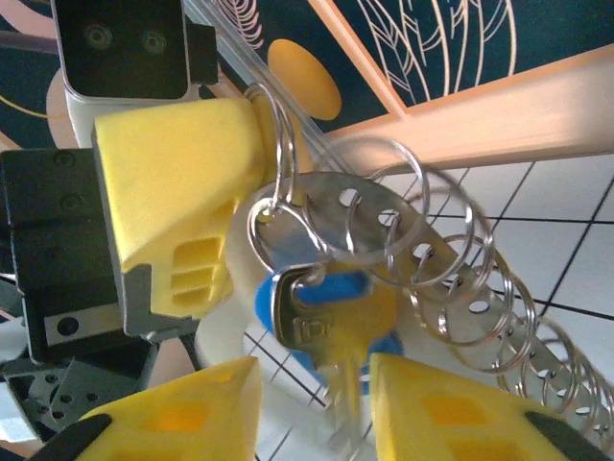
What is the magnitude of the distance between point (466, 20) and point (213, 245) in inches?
18.54

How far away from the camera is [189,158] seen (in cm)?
6.9

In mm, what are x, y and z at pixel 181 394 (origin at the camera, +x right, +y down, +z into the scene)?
(-24, 30, 71)

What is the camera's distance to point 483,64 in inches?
17.96

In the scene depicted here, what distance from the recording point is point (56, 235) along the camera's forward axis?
118 millimetres

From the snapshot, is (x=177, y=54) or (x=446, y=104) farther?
(x=446, y=104)

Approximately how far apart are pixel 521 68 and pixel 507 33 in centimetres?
4.5

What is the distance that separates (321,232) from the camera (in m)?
0.077

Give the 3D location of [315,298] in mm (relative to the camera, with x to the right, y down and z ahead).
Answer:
(2, 13, 80)

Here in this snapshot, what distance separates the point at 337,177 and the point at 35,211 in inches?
3.80

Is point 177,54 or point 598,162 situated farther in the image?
point 598,162

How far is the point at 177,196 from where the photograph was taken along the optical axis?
69mm

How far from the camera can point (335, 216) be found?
0.258 feet

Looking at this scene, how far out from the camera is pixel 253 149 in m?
0.068

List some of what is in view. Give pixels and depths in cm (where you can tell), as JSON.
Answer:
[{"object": "keyring", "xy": [280, 134]}, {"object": "blue key", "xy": [334, 288], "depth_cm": 8.1}]

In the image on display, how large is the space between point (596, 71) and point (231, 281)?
1.516 feet

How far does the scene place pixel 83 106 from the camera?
0.434ft

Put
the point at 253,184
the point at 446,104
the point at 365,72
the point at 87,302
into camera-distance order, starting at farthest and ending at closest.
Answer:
the point at 365,72 > the point at 446,104 > the point at 87,302 > the point at 253,184
